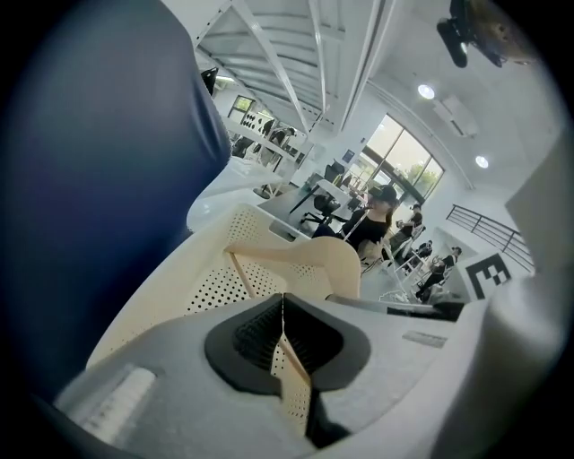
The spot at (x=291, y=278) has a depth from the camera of 0.35 metres.
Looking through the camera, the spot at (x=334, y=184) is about 1.70 metres away.
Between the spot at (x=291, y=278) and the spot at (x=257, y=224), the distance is 0.17 metres.
